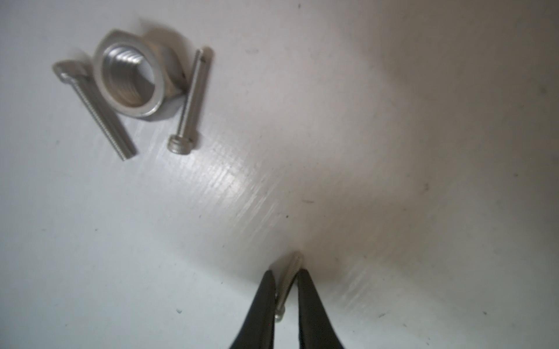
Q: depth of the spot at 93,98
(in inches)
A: Its depth is about 2.8 in.
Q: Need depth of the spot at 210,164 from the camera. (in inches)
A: Looks like 3.2 in.
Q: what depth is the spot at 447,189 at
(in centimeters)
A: It's about 8.0 cm away.
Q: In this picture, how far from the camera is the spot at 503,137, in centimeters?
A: Looks like 7.4 cm.
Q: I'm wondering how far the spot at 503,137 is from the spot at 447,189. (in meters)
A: Roughly 0.026 m.
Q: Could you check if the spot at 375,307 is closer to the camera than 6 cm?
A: No.
